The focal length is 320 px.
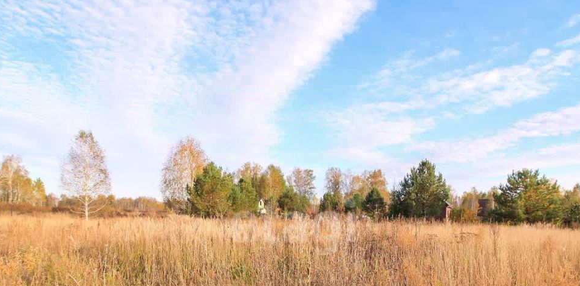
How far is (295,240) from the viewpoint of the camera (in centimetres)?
578

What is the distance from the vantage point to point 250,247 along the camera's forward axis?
19.8ft

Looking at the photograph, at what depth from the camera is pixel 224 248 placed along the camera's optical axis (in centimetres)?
609

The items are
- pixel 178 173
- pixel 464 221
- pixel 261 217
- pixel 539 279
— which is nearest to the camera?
pixel 539 279

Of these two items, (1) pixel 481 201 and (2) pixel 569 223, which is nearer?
(2) pixel 569 223

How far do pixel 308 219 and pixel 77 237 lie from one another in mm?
5284

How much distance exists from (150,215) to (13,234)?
128 inches

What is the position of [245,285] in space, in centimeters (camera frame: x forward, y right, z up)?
(442, -62, -200)

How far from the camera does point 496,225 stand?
9.62m

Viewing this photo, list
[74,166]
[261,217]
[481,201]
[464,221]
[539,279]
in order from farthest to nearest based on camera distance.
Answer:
[481,201], [74,166], [464,221], [261,217], [539,279]

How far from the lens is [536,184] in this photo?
24.9 metres

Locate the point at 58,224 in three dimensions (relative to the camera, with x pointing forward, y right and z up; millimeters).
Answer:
(9567, -6871, -2458)

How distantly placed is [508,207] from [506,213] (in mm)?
515

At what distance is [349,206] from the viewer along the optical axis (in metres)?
43.1

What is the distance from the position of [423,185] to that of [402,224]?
19.2 metres

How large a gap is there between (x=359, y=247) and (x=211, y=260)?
98.5 inches

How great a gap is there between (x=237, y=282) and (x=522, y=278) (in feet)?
12.7

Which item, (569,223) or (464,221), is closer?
(464,221)

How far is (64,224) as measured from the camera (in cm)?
942

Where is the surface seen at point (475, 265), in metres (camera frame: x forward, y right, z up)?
(4.70, 2.77, -1.84)

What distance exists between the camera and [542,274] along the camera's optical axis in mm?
4342

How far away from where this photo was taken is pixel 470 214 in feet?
73.3

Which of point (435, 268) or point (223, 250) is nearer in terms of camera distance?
point (435, 268)
